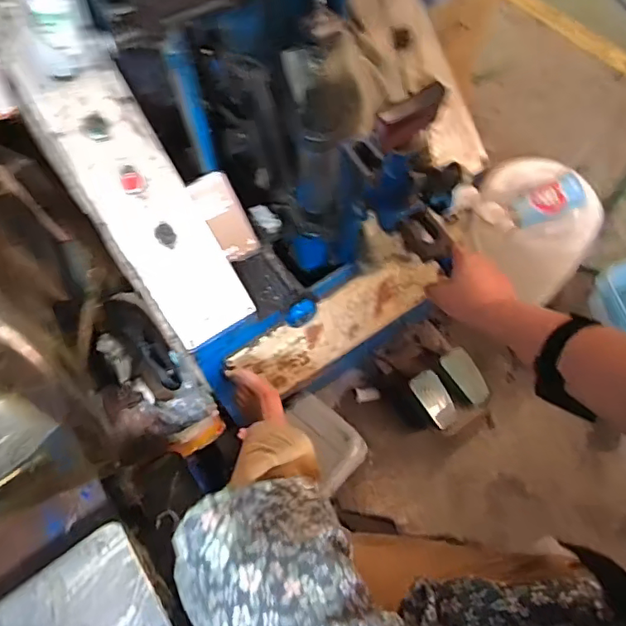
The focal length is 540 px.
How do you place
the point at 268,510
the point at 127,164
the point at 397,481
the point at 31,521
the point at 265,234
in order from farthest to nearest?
the point at 397,481 → the point at 265,234 → the point at 127,164 → the point at 31,521 → the point at 268,510

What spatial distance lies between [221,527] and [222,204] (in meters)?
0.554

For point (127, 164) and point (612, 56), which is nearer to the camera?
point (127, 164)

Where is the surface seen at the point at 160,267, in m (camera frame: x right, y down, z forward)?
(-0.237, -0.071, 0.839)

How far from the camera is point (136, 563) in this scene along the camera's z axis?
0.606 metres

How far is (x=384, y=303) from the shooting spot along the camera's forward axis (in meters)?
1.183

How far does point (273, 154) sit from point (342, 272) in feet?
0.851

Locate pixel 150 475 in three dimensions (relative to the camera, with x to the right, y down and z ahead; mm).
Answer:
(-328, 328, 1088)

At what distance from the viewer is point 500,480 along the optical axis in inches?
53.97

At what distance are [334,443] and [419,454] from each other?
295 millimetres

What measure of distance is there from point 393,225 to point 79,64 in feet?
1.574

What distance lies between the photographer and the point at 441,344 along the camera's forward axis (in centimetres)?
149.0

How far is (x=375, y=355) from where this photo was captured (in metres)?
1.475

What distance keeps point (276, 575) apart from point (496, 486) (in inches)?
41.76

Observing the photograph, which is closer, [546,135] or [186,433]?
[186,433]

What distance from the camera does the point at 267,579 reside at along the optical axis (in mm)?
465

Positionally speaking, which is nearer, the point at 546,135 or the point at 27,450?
the point at 27,450

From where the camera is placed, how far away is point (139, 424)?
112.1 centimetres

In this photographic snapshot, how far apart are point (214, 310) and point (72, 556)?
39.8 cm

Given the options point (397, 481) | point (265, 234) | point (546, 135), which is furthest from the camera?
point (546, 135)

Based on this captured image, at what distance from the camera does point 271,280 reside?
0.959m

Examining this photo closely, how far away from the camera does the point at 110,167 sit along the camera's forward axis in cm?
79.9

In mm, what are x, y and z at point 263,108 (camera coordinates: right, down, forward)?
(-84, -348, 922)
